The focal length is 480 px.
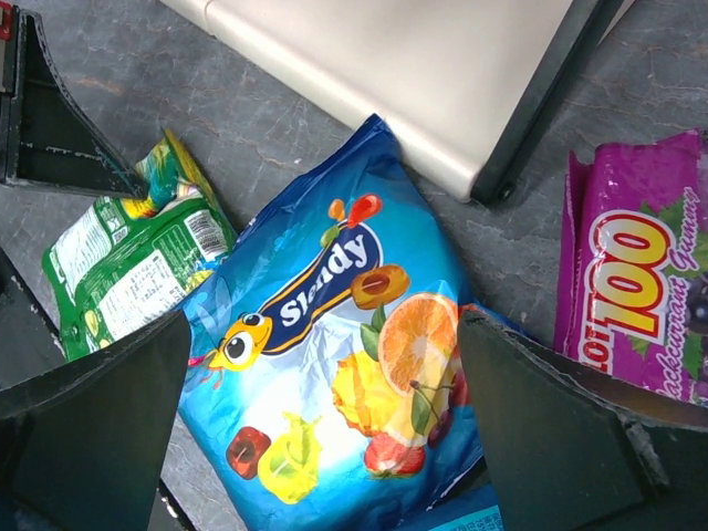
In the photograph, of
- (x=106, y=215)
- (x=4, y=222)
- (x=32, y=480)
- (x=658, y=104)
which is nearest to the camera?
(x=32, y=480)

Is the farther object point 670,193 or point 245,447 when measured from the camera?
point 245,447

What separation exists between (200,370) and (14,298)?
216 millimetres

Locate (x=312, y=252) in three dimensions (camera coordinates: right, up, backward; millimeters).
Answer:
(-23, 7, -258)

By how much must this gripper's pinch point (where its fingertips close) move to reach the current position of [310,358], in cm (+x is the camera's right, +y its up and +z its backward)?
(-1.2, -2.9, -8.5)

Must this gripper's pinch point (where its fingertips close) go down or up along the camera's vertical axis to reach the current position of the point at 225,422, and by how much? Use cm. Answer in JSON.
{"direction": "down", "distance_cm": 6.5}

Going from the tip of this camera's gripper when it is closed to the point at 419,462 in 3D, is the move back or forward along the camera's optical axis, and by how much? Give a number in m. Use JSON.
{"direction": "forward", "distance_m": 0.071}

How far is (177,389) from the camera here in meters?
0.134

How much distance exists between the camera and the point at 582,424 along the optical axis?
0.262ft

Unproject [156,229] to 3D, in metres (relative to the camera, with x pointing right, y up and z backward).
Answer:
(-0.127, 0.023, -0.300)

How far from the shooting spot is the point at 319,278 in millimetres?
244

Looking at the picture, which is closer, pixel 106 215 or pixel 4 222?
pixel 106 215

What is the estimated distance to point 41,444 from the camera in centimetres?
7.0

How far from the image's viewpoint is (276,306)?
0.836 ft

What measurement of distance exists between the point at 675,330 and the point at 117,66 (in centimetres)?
41.7

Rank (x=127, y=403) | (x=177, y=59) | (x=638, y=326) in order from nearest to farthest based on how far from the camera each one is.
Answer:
1. (x=127, y=403)
2. (x=638, y=326)
3. (x=177, y=59)

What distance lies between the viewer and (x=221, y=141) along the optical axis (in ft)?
1.101

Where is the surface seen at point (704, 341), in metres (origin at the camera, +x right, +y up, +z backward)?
(0.135, -0.029, -0.191)

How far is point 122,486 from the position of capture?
0.098 m

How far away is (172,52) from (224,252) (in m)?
0.189

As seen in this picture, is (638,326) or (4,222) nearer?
(638,326)

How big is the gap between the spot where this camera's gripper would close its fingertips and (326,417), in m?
0.098

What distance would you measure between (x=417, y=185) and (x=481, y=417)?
0.180 meters

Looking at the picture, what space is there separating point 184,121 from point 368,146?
0.541 ft

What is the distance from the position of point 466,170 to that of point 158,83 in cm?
25.7

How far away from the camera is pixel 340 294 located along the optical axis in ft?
0.773

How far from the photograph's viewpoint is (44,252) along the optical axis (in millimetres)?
350
